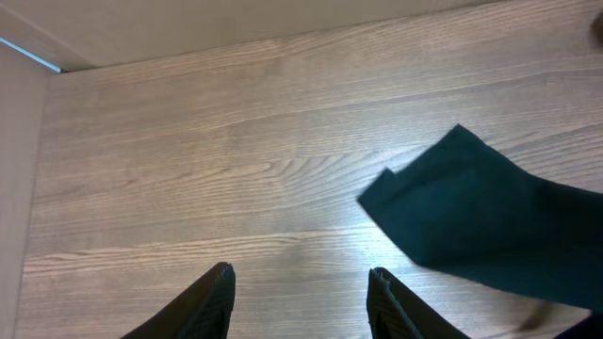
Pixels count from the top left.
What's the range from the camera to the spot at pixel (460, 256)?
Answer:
about 464 millimetres
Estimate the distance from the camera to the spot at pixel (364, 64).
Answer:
about 563 millimetres
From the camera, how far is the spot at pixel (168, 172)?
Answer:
about 563 millimetres
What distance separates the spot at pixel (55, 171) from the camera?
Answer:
about 596 millimetres
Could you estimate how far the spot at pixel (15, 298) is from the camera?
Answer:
about 543 millimetres
